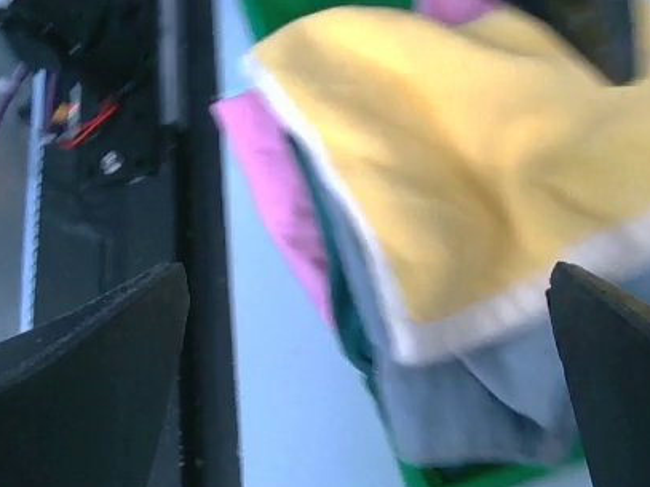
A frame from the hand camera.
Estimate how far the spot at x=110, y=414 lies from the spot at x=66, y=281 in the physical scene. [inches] ~16.2 inches
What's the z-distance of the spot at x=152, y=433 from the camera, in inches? ~5.2 inches
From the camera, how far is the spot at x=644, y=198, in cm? ~28.6 centimeters
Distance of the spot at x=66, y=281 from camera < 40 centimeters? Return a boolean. False
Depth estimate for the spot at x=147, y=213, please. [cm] ~48.7 centimeters
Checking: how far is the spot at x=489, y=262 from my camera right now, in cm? ~30.5 centimeters
